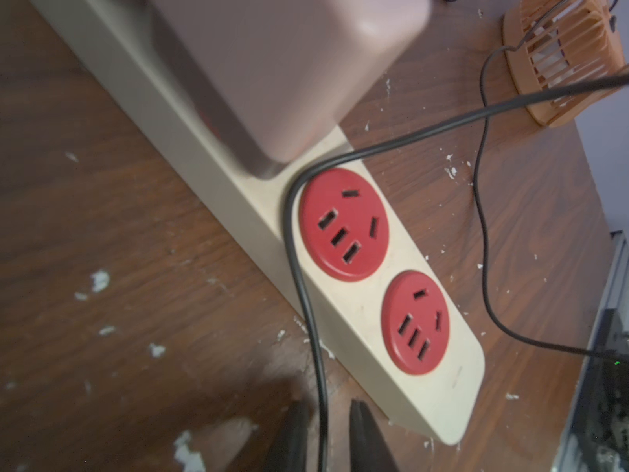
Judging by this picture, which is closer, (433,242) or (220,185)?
(220,185)

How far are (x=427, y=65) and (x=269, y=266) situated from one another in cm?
20.4

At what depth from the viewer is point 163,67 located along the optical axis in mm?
76

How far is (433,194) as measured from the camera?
0.181 m

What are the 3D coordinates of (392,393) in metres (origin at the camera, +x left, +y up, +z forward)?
(-0.030, -0.057, 0.098)

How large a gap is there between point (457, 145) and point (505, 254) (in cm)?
9.3

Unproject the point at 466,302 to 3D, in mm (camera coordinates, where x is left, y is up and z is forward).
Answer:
(-104, -43, 174)

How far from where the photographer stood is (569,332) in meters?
0.246

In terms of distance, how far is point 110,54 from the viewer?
0.261 feet

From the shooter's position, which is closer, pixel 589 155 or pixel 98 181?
pixel 98 181

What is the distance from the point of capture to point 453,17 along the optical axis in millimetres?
254

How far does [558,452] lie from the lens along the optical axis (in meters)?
0.194

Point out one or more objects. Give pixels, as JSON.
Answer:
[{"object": "thin black cable", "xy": [291, 253]}]

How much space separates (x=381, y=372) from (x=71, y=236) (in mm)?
108

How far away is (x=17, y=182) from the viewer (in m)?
0.080

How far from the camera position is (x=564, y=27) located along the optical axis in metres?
0.260

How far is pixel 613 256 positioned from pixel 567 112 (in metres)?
0.253

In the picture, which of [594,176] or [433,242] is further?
[594,176]
